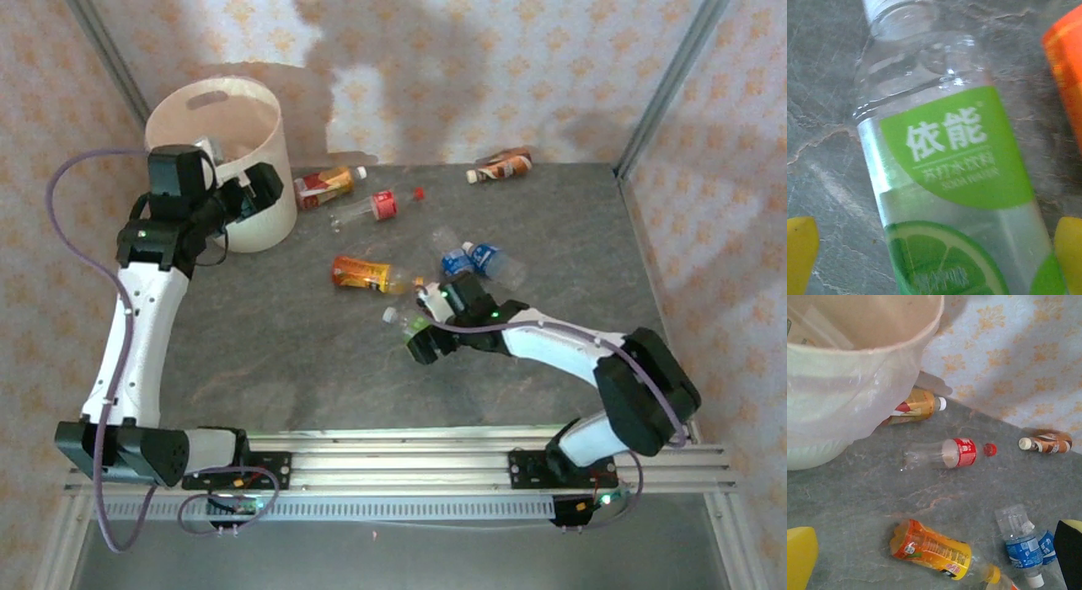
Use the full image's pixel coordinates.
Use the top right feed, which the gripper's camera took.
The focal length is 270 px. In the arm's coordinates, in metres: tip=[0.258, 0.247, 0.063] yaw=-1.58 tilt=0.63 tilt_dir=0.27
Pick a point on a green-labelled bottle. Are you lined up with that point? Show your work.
Green-labelled bottle: pixel (947, 173)
Going straight down, the gripper lands at: (936, 229)
Error right in the picture ~ 0.006 m
Error up in the picture ~ 0.019 m
Picture right, in the arm's axes = (cos(yaw), sin(yaw)) = (cos(-1.58), sin(-1.58)) = (-0.009, -1.000)
Picture up, in the arm's axes = (-sin(yaw), cos(yaw)) = (1.000, -0.009)
Move = error right * picture right + error up * picture up = 0.006 * (-0.009, -1.000) + 0.019 * (1.000, -0.009) = (0.019, -0.006) m
Target = tip + move = (0.258, 0.247) + (0.019, -0.006) = (0.277, 0.241) m
Distance to move = sqrt(0.019**2 + (-0.006)**2) = 0.01992 m
Lined up (within 0.02 m)? 0.01992 < 0.02, so yes
